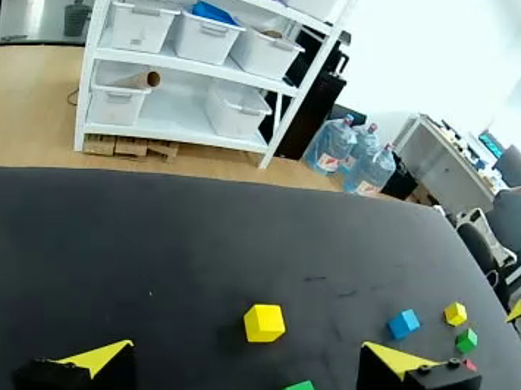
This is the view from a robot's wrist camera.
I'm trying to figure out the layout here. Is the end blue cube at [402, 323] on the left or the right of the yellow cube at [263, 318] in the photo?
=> right
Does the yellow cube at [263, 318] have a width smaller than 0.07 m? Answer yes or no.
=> yes
